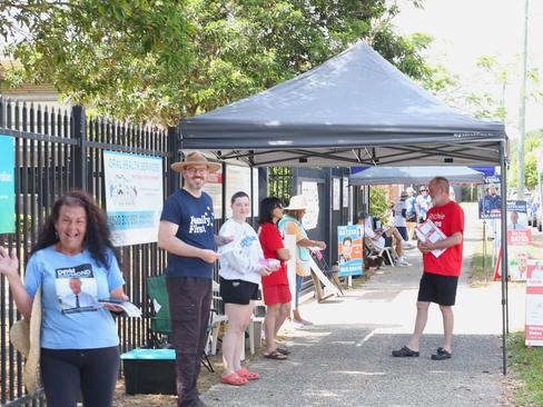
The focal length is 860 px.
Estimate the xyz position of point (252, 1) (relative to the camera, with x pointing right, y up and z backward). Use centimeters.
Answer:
(-35, 367, -1567)

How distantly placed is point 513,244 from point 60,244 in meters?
12.7

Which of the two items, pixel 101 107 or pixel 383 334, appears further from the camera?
pixel 101 107

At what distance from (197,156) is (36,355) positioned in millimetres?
2725

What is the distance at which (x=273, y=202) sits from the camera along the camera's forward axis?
872 centimetres

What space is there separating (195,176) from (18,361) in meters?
1.88

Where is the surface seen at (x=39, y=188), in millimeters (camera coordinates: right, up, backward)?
(-1741, 113, -6528)

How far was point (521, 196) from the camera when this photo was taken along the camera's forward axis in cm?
2211

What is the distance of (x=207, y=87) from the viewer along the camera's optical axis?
14.8 m

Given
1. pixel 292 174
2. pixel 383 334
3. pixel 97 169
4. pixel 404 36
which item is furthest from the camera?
pixel 404 36

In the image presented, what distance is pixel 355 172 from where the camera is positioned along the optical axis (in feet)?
63.7

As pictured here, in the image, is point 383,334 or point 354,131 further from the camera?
point 383,334

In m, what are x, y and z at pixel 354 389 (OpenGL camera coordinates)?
(0.74, -1.66, -7.66)

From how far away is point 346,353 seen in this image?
9424 mm

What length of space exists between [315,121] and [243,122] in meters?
0.70

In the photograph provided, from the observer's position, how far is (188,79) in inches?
595

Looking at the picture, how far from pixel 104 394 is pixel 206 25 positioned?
12254 mm

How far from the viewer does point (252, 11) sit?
1564 cm

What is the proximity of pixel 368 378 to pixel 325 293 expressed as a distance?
654 cm

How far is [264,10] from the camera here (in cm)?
1583

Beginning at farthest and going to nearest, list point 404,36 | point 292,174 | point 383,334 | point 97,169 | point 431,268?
point 404,36
point 292,174
point 383,334
point 431,268
point 97,169

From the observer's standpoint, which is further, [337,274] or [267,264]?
[337,274]

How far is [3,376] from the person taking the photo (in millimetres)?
5996
